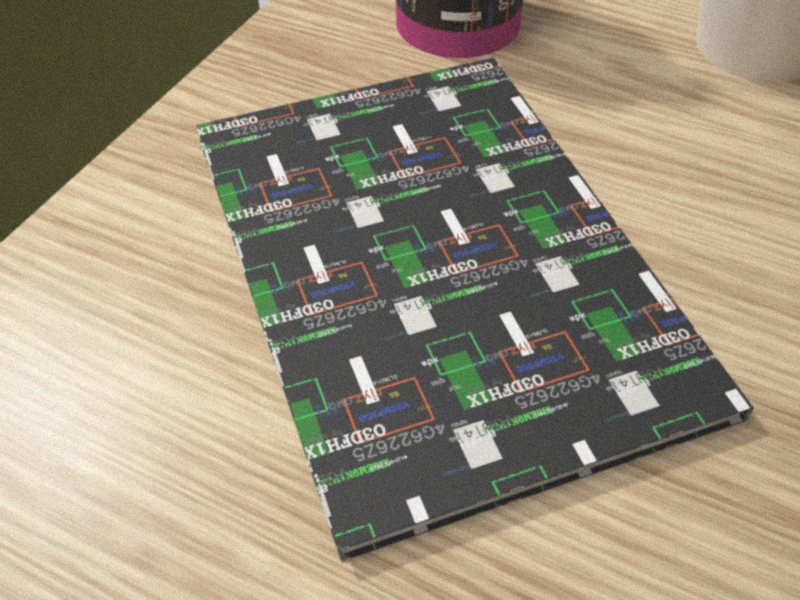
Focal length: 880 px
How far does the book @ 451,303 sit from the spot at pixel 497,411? approximately 4.9 cm
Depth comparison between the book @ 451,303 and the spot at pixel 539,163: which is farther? the spot at pixel 539,163
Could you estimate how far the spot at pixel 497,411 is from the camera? approximately 29.5 cm
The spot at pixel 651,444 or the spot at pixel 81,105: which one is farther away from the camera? the spot at pixel 81,105
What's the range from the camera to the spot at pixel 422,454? approximately 28.4 cm
